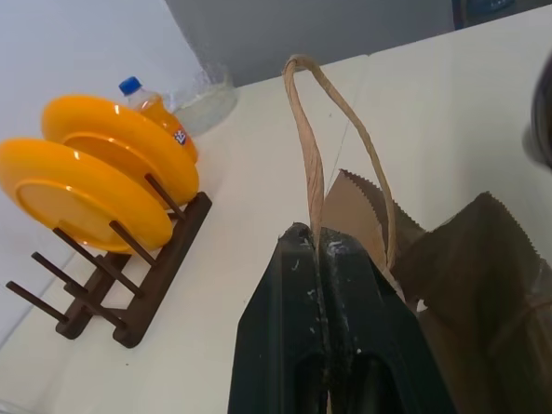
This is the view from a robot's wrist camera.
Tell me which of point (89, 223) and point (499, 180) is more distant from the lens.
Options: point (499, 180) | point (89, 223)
point (89, 223)
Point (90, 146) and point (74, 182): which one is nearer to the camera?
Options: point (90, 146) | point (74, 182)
point (74, 182)
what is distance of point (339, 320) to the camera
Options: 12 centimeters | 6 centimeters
6 centimeters
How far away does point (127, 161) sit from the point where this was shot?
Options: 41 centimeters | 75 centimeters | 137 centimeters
41 centimeters
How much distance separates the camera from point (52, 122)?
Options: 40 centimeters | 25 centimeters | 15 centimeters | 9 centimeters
40 centimeters
